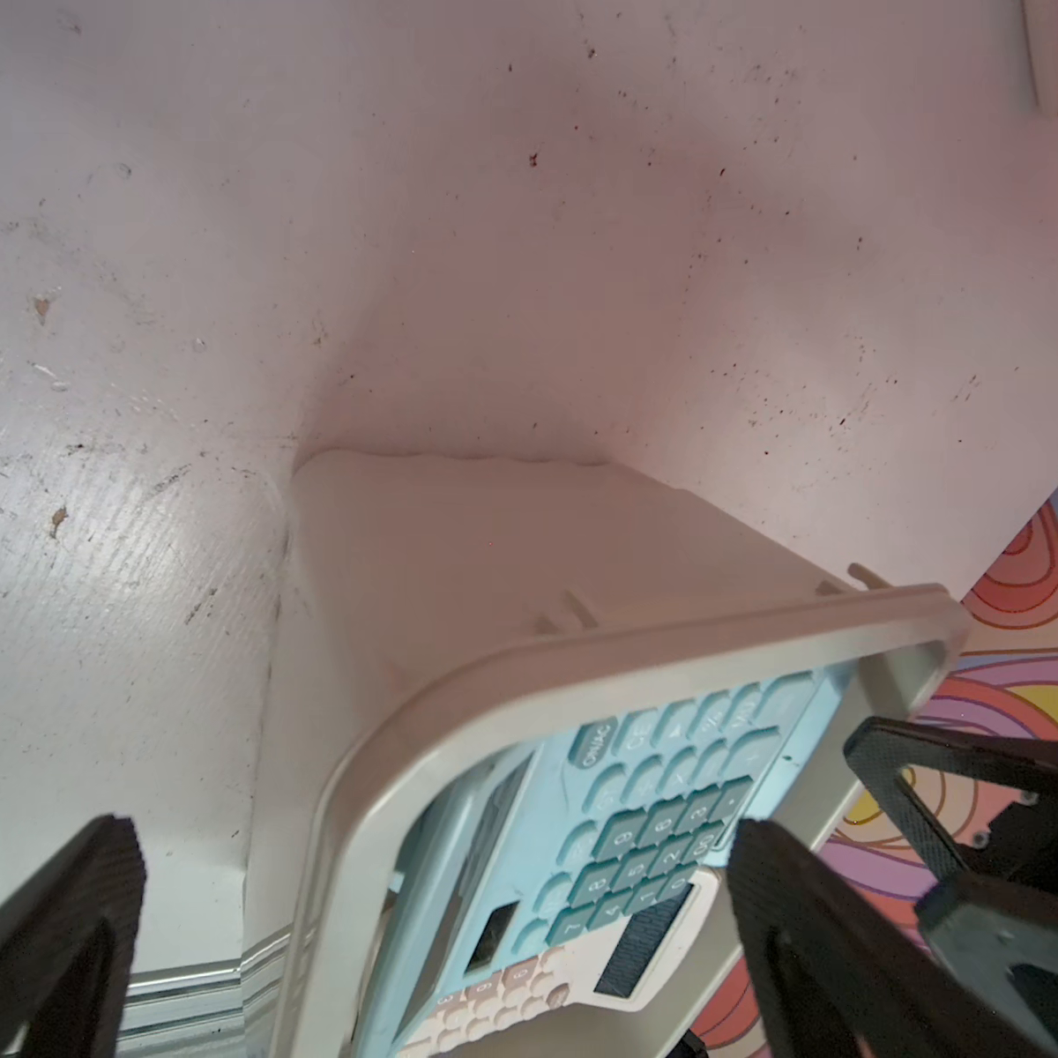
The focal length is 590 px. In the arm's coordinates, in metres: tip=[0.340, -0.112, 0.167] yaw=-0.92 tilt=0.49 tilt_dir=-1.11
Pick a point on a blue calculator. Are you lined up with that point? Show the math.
Blue calculator: pixel (572, 831)
Spot straight below the gripper: (438, 796)
Gap right in the image ≈ 0.044 m
Gap up in the image ≈ -0.060 m
Image right, in the arm's axes = (cos(yaw), sin(yaw)) = (cos(-0.92), sin(-0.92)) = (0.606, -0.796)
Image up, in the arm's axes = (-sin(yaw), cos(yaw)) = (0.796, 0.606)
Move = gap right * image right + gap up * image up = 0.044 * (0.606, -0.796) + (-0.060) * (0.796, 0.606) = (-0.021, -0.071) m
Target = tip + move = (0.340, -0.112) + (-0.021, -0.071) = (0.319, -0.183) m
Distance to move = sqrt((-0.021)^2 + (-0.071)^2) = 0.074 m
Lined up (within 0.02 m)? 0.074 >= 0.02, so no
